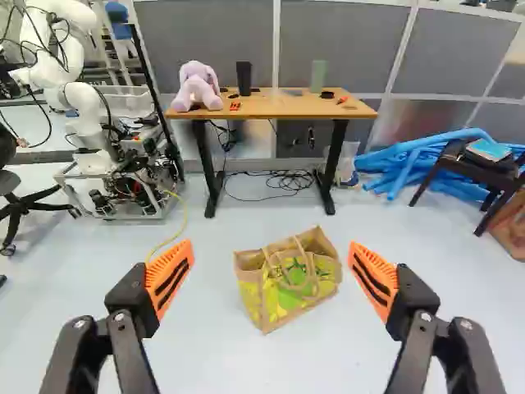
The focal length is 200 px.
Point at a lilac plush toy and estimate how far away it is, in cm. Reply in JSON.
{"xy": [198, 88], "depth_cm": 93.5}
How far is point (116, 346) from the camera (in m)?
0.090
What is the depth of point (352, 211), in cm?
147.3
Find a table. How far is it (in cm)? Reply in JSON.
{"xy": [284, 105], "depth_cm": 106.2}
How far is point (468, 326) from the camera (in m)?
0.097
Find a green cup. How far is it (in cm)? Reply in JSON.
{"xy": [318, 76], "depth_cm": 123.0}
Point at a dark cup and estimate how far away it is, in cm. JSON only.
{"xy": [244, 78], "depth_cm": 109.8}
